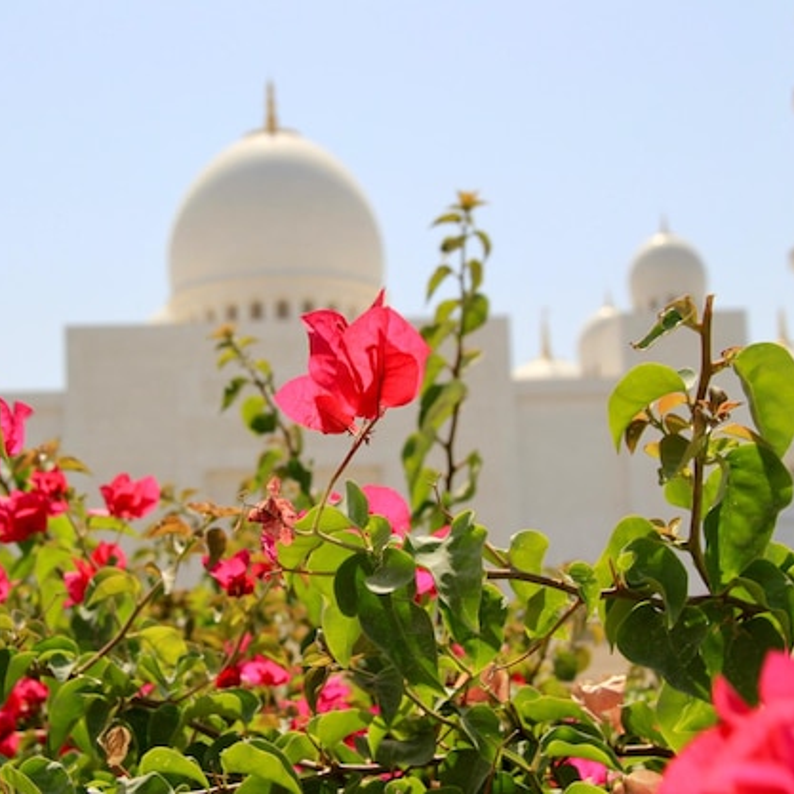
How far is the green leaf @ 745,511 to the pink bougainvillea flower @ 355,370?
176 mm
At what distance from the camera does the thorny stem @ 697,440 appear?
959 mm
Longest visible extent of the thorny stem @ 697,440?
121 mm
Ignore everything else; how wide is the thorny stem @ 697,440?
3 mm
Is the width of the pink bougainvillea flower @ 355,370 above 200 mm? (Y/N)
N
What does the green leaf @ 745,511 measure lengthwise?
64 mm
